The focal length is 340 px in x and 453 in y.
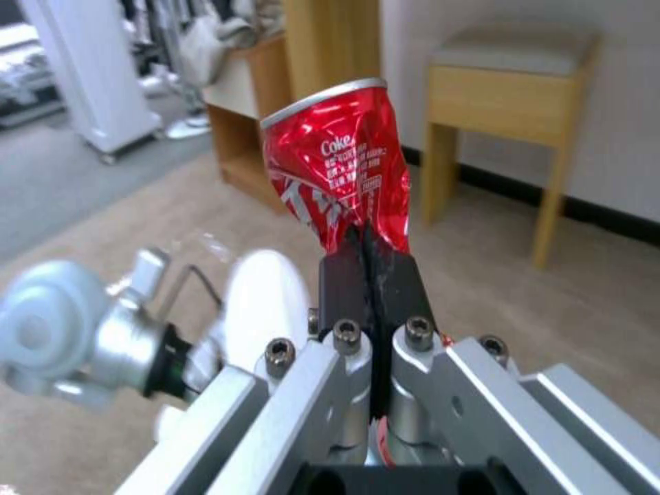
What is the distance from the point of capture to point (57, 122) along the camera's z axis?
8.605 ft

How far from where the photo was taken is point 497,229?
1.02 meters

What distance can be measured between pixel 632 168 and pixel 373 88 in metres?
1.08

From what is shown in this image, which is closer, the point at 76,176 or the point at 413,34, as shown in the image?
the point at 413,34

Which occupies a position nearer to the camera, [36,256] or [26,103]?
[36,256]

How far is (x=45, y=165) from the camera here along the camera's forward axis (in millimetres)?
1987

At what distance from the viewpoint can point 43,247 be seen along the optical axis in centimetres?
133.8

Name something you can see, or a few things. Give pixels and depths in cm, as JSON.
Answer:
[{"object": "crushed can", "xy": [337, 176], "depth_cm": 11.9}]

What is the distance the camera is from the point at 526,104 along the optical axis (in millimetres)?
753

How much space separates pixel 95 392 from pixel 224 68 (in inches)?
36.86

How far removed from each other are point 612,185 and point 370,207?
1097 mm

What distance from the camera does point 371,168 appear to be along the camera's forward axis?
0.12 metres

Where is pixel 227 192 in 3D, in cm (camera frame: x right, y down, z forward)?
(-43.9, -18.2, 143.5)

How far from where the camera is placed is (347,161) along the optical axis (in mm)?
118

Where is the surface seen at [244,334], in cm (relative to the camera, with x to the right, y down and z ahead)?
(-9.2, 6.9, 36.0)

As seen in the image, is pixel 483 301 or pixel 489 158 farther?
pixel 489 158

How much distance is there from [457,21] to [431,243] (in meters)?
0.52

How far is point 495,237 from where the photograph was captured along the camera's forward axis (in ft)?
3.27
